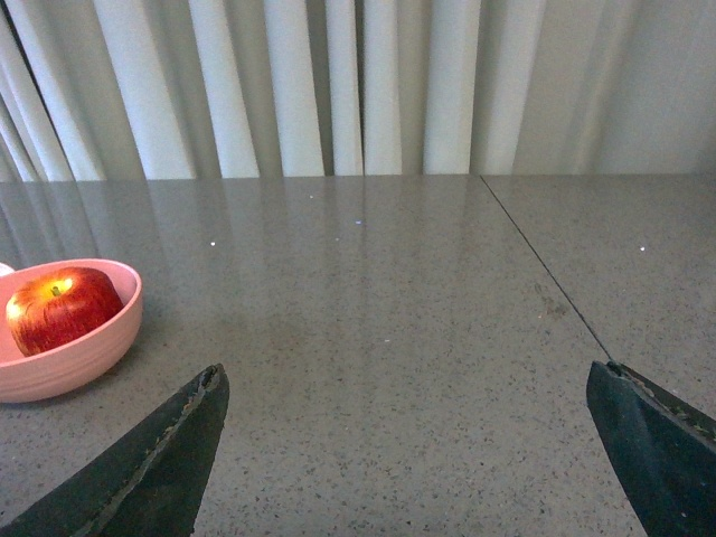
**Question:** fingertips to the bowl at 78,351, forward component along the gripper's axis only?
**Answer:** 13.2 cm more.

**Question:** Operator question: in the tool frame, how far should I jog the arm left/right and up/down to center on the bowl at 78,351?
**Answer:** The gripper should go 17.8 cm to the left and 10.5 cm down.

